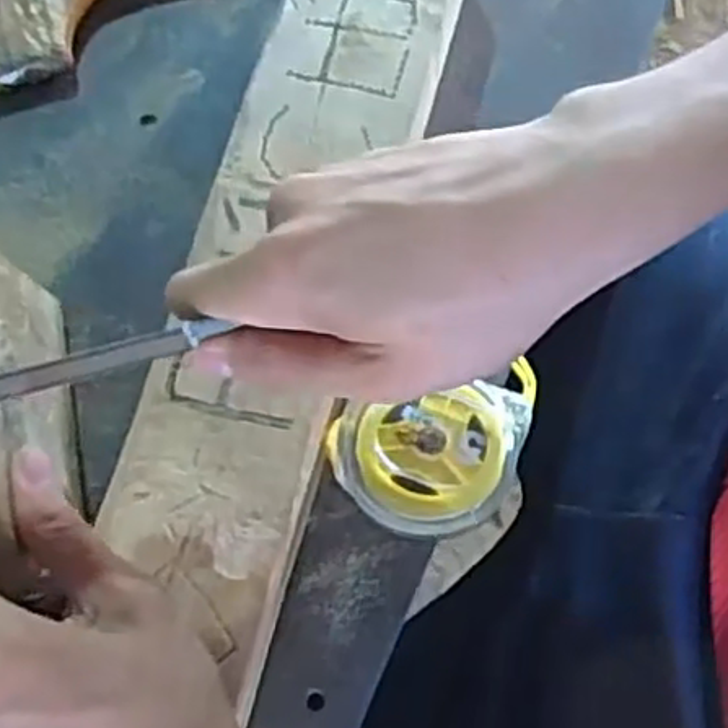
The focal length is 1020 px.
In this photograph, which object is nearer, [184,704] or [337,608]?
[184,704]

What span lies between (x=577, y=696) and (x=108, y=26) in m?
0.366

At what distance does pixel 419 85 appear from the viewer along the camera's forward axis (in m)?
0.429

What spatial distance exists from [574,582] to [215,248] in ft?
0.672

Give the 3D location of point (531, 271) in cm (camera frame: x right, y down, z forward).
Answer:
(4.8, -2.6, 28.6)

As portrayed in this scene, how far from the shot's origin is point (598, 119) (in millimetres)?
289

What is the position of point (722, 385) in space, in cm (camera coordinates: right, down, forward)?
(15.3, 0.9, 42.0)

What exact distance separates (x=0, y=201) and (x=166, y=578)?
0.642 ft

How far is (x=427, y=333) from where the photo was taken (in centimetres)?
28.9

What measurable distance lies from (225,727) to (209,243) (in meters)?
0.184

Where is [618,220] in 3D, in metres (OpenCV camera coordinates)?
(0.073, -0.041, 0.285)

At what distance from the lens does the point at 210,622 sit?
354mm

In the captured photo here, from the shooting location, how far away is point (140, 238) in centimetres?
45.1

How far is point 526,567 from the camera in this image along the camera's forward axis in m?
0.449

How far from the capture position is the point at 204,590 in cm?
35.9

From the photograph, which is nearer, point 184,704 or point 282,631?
point 184,704

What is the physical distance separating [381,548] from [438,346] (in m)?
0.128

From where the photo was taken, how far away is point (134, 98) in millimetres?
476

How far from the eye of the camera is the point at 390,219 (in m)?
0.284

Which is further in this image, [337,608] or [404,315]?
[337,608]

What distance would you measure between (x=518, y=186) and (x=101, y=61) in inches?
10.72
